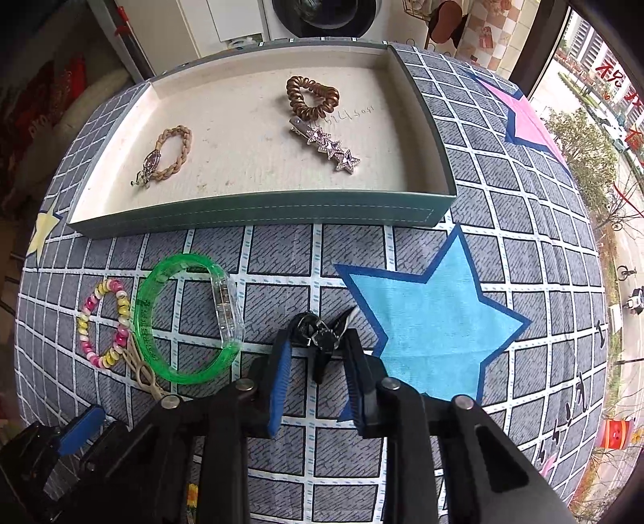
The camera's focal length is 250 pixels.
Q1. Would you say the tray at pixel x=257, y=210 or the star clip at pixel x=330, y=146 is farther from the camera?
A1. The star clip

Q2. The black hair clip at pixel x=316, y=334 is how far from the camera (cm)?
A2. Approx. 12.2 cm

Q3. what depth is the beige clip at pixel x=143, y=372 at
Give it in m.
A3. Approx. 0.126 m

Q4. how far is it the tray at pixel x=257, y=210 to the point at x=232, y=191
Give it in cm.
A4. Approx. 4.2 cm

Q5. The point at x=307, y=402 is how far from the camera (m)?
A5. Approx. 0.121 m

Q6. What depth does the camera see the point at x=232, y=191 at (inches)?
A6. Approx. 6.1 in

